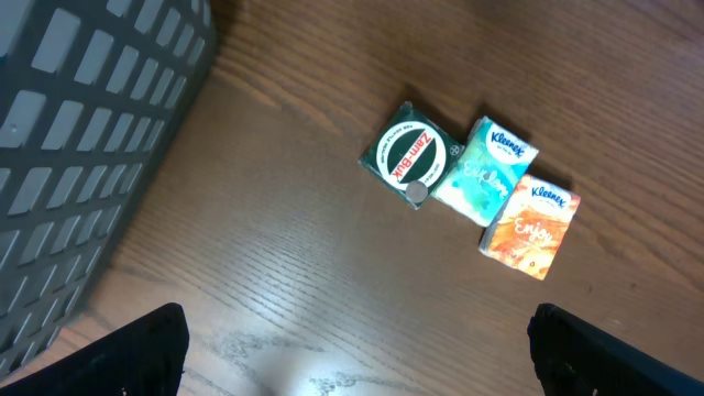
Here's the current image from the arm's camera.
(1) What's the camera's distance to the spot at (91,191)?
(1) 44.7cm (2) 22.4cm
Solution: (2) 22.4cm
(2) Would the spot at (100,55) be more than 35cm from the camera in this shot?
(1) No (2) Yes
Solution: (1) No
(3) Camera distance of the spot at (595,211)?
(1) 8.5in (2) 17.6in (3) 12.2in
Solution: (3) 12.2in
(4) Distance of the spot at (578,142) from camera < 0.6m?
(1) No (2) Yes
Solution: (2) Yes
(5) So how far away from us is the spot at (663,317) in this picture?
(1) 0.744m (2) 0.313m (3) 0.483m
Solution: (2) 0.313m
